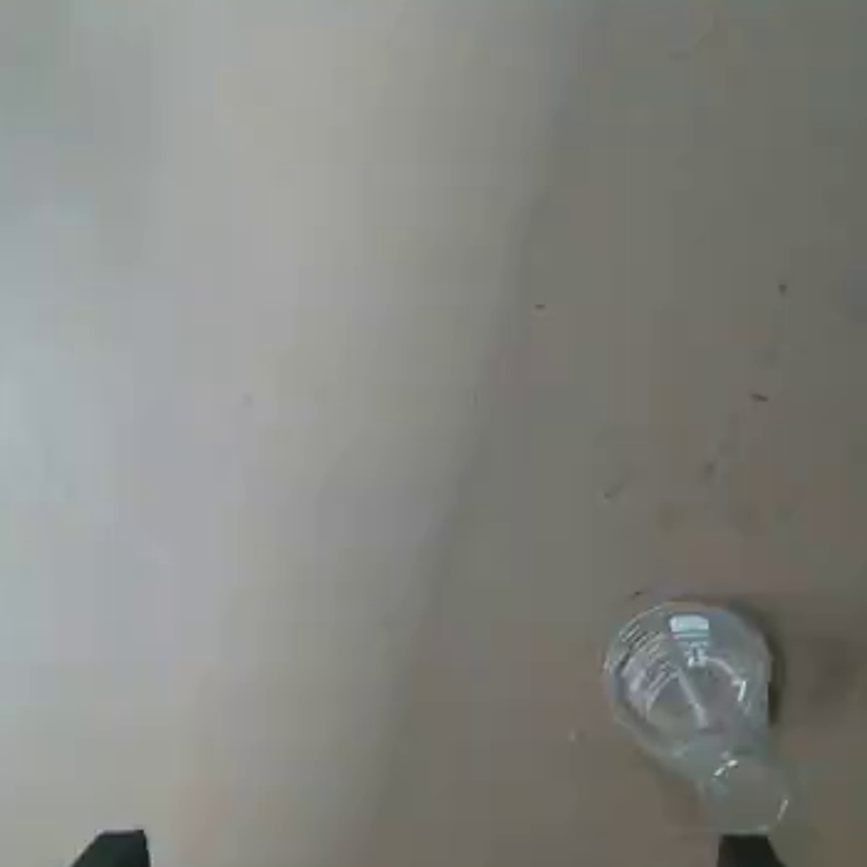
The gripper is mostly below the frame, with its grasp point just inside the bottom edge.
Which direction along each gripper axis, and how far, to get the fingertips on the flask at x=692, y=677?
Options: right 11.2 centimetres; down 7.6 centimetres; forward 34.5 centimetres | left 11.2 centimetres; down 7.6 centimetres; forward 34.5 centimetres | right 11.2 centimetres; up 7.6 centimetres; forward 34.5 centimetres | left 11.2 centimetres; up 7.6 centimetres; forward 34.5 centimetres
right 11.2 centimetres; down 7.6 centimetres; forward 34.5 centimetres

